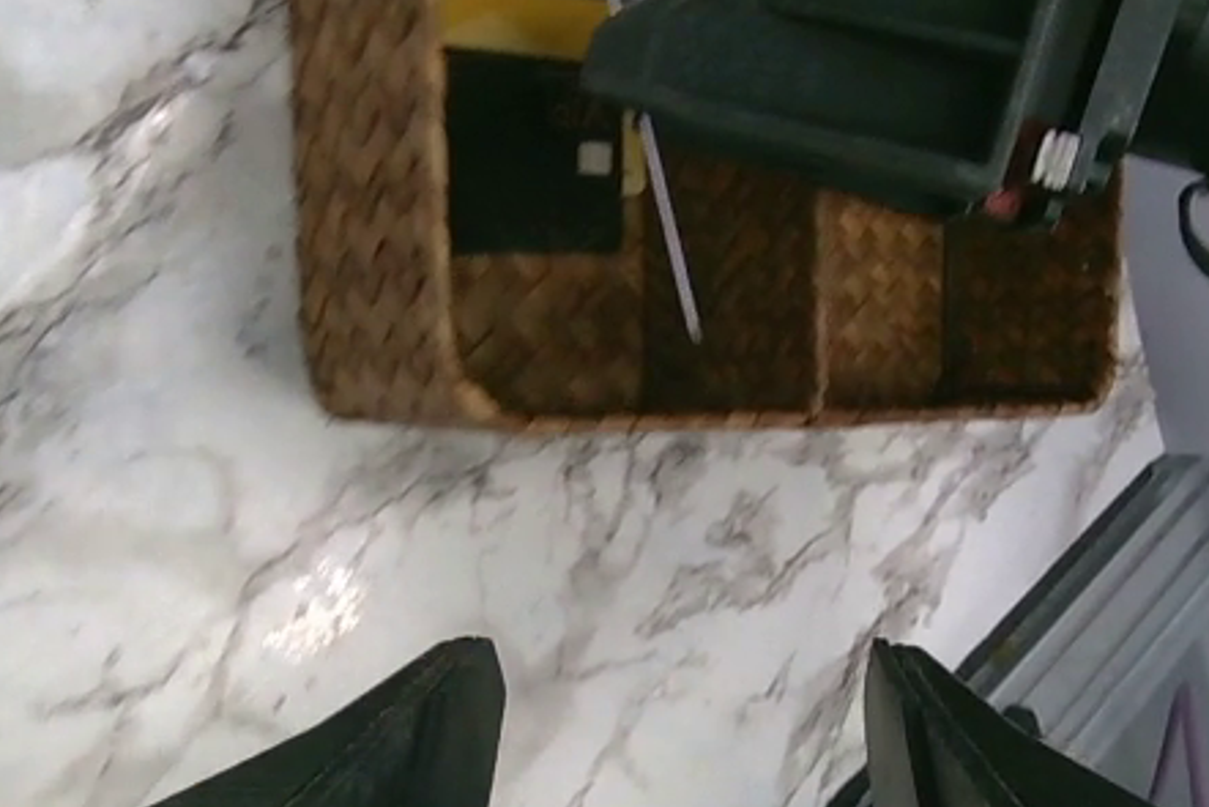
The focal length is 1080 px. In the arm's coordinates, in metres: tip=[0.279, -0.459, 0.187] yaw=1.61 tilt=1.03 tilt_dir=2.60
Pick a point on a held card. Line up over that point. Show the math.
Held card: at (671, 239)
Where the gripper would land: (263, 571)
Gap right in the picture ≈ 0.116 m
Gap up in the picture ≈ 0.095 m
Picture right, in the arm's axes = (cos(yaw), sin(yaw)) = (cos(1.61), sin(1.61)) = (-0.039, 0.999)
Picture up, in the arm's axes = (-sin(yaw), cos(yaw)) = (-0.999, -0.039)
Move = gap right * picture right + gap up * picture up = 0.116 * (-0.039, 0.999) + 0.095 * (-0.999, -0.039) = (-0.099, 0.112) m
Goal = tip + move = (0.279, -0.459) + (-0.099, 0.112) = (0.180, -0.347) m
Distance to move = sqrt((-0.099)^2 + 0.112^2) = 0.149 m
Lined up to begin with (within 0.02 m)? 0.149 >= 0.02, so no
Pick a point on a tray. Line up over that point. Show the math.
Tray: at (365, 192)
Where the gripper would land: (263, 571)
Gap right in the picture ≈ 0.008 m
Gap up in the picture ≈ 0.087 m
Picture right, in the arm's axes = (cos(yaw), sin(yaw)) = (cos(1.61), sin(1.61)) = (-0.039, 0.999)
Picture up, in the arm's axes = (-sin(yaw), cos(yaw)) = (-0.999, -0.039)
Move = gap right * picture right + gap up * picture up = 0.008 * (-0.039, 0.999) + 0.087 * (-0.999, -0.039) = (-0.087, 0.005) m
Goal = tip + move = (0.279, -0.459) + (-0.087, 0.005) = (0.192, -0.454) m
Distance to move = sqrt((-0.087)^2 + 0.005^2) = 0.087 m
Lined up to begin with (within 0.02 m)? 0.087 >= 0.02, so no
